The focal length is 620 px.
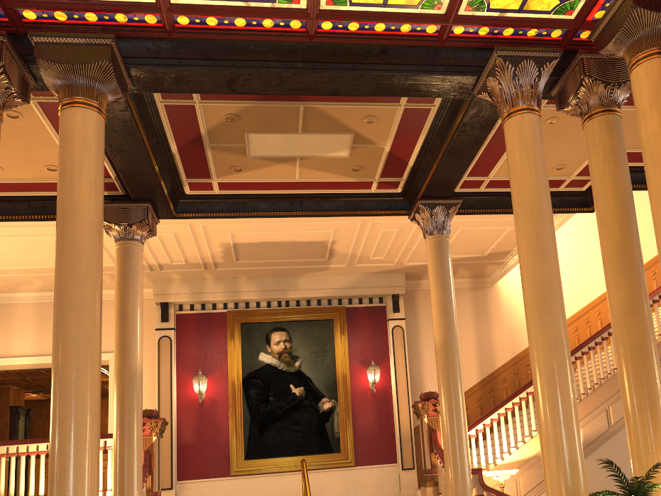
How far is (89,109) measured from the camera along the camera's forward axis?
5556mm

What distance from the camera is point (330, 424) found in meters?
12.6

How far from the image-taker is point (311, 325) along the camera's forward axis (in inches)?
523

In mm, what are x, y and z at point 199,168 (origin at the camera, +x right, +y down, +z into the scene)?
(-1700, -1001, 8453)

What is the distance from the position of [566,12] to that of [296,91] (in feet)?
8.62

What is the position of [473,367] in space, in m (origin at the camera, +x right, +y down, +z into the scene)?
(3.26, 2.68, 13.51)

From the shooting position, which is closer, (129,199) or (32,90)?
(32,90)

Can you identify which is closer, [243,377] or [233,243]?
[233,243]

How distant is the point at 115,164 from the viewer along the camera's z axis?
25.0ft

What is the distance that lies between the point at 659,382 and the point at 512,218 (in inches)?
237

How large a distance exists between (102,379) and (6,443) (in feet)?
20.7

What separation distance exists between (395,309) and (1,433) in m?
9.54

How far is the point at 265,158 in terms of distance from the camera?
27.2ft

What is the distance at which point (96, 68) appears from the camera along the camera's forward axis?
18.3ft

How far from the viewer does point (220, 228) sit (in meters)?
10.7

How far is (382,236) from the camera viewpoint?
11404 millimetres

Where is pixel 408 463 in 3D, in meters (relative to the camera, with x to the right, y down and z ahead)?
(1.68, 4.47, 12.32)

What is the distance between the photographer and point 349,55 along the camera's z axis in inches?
245

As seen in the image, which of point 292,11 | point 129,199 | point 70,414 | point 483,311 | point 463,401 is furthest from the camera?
point 483,311

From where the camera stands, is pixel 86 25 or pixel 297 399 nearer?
pixel 86 25

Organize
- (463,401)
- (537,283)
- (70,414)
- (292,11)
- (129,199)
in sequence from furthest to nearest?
1. (129,199)
2. (463,401)
3. (292,11)
4. (537,283)
5. (70,414)

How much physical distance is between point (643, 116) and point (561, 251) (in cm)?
1005

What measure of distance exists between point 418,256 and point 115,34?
7.81 metres
